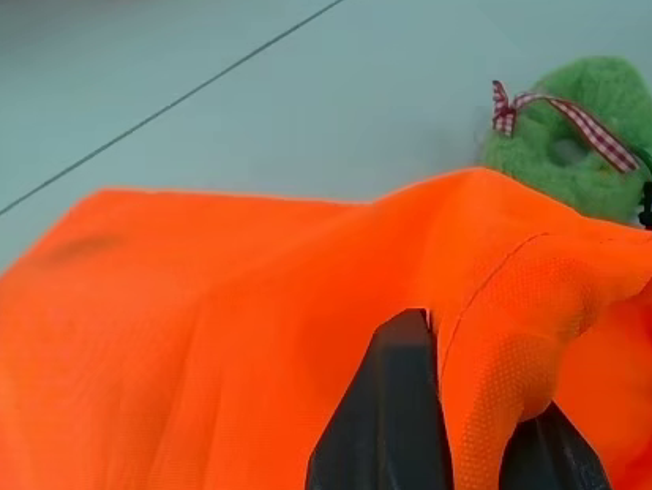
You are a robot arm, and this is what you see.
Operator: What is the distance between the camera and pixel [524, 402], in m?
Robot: ~0.065 m
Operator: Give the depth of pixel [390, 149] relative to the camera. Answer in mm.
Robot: ~241 mm
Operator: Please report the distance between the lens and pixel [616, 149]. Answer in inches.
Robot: ~7.9 in
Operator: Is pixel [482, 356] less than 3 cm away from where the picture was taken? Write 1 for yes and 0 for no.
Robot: 0
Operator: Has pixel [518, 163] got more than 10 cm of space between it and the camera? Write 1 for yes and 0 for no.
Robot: 1
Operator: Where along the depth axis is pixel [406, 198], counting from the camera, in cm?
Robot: ~12.8 cm
